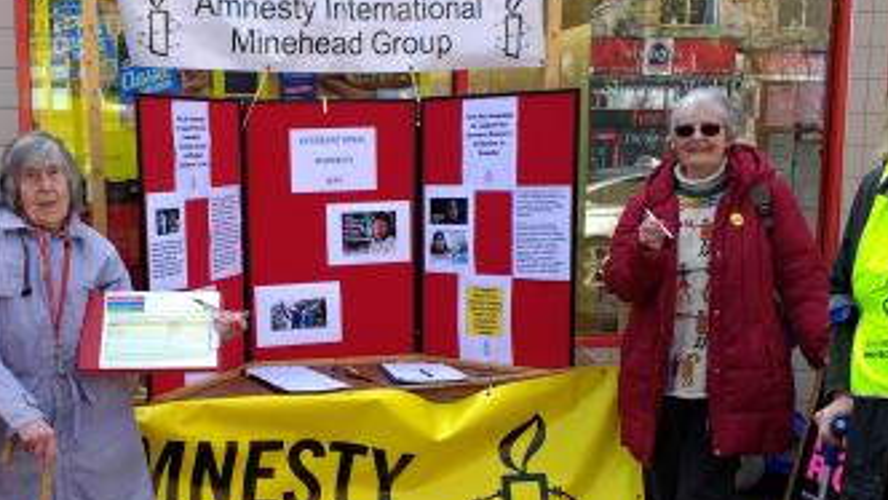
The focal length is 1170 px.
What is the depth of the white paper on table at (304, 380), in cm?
436.3
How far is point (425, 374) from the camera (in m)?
4.451
